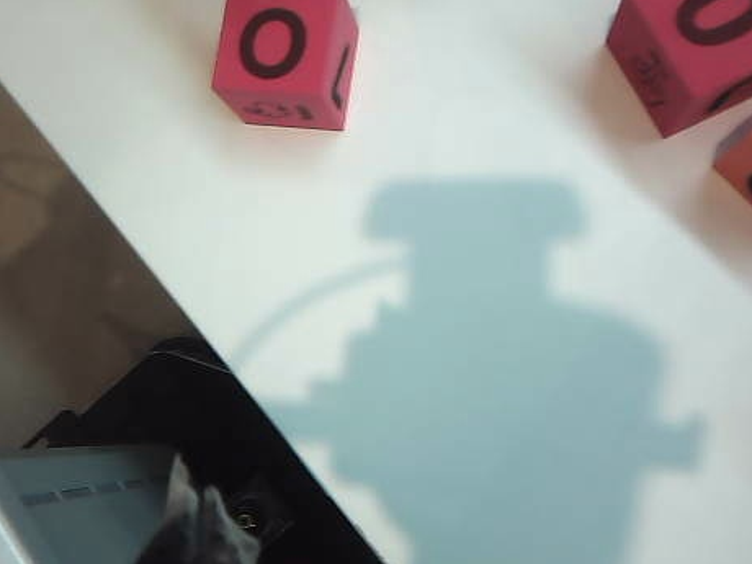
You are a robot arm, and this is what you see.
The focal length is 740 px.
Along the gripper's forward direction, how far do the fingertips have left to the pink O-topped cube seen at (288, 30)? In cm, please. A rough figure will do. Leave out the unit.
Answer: 25
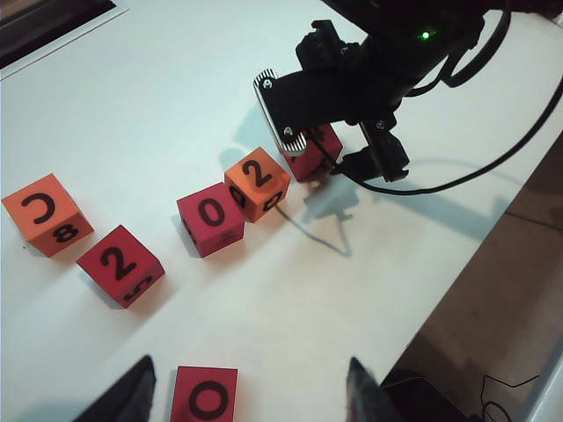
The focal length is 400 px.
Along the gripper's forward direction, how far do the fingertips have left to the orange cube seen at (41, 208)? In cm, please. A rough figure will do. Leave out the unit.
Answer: 26
